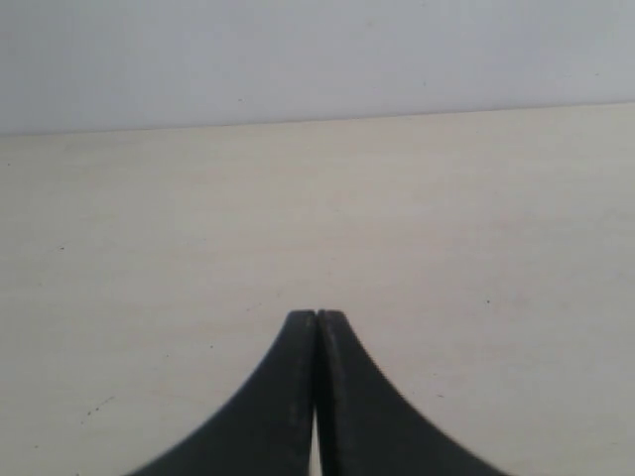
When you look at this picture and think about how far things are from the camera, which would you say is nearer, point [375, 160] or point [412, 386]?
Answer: point [412, 386]
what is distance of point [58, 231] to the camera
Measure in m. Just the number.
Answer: 0.475
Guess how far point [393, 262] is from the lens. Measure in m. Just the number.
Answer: 0.413
